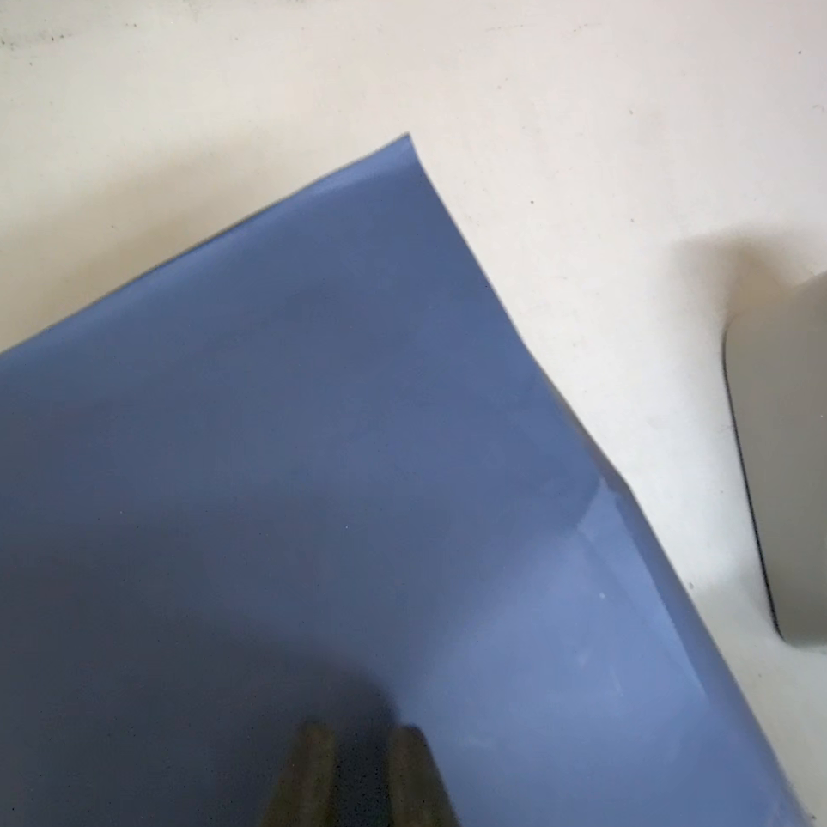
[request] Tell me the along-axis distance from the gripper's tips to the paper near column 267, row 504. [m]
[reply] 0.026 m
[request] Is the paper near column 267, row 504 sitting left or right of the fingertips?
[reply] Left
